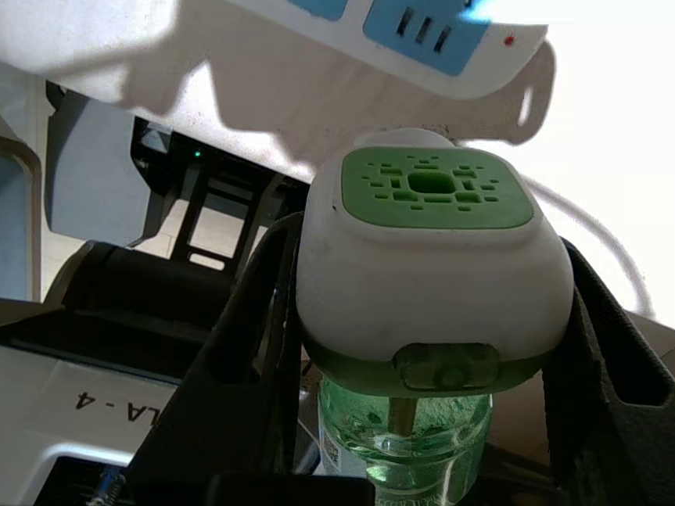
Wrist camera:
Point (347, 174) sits 4.1 in from the camera.
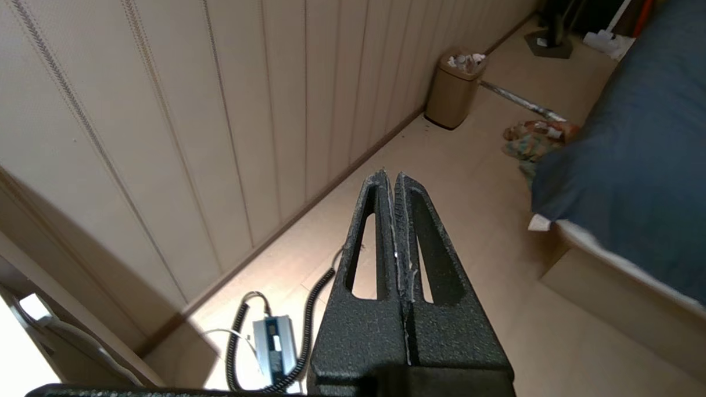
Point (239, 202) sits 33.1 in from the camera.
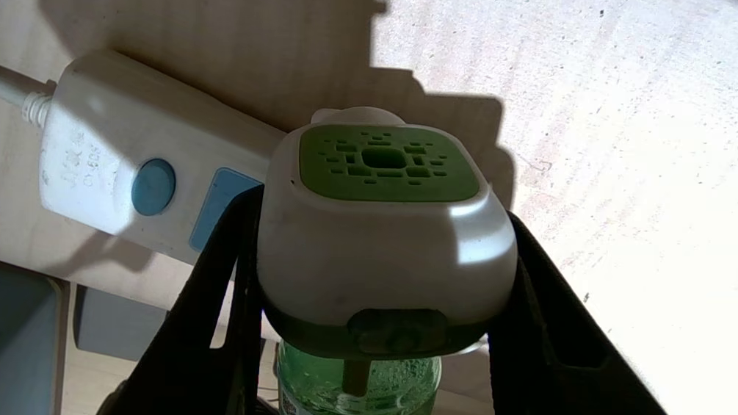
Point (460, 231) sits 3.6 in from the camera.
